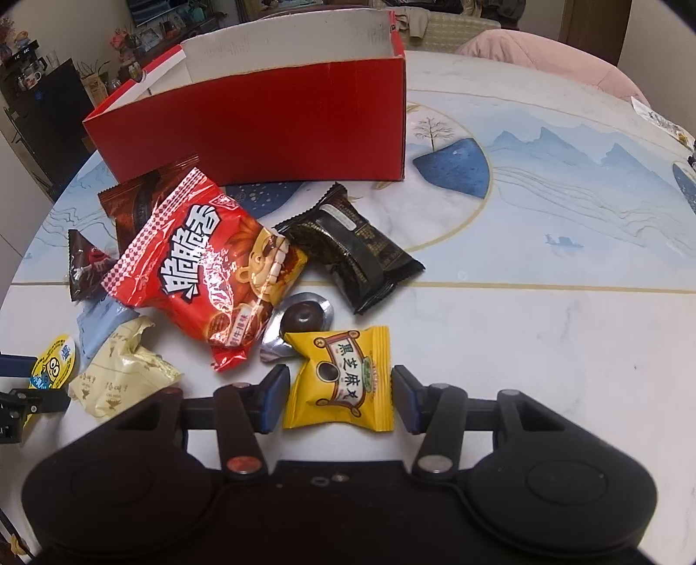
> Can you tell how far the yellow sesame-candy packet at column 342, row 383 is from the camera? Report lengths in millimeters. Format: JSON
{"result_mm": 140}
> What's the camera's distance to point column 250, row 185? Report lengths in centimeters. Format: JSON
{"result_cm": 26.5}
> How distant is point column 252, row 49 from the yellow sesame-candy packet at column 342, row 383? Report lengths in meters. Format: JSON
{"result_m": 0.409}
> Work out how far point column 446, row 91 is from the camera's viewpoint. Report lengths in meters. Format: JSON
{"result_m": 0.338}
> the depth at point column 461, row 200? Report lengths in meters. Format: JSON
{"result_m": 0.236}
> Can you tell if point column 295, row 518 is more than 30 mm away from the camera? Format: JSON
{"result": true}
